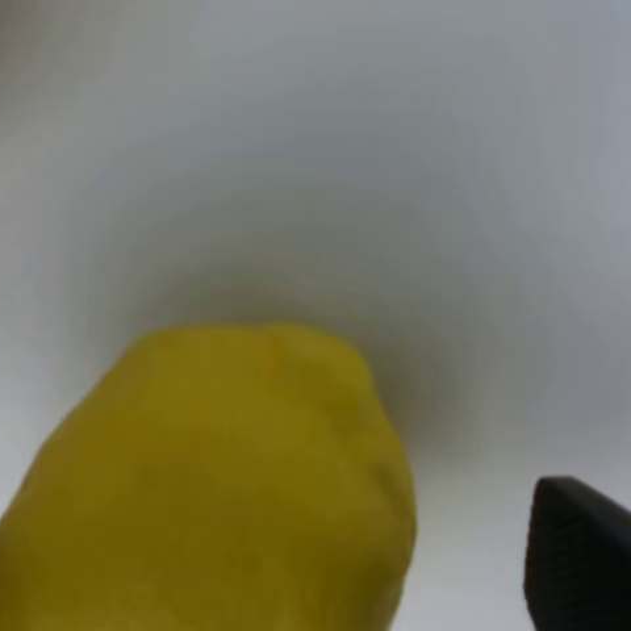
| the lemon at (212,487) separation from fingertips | 0.023m |
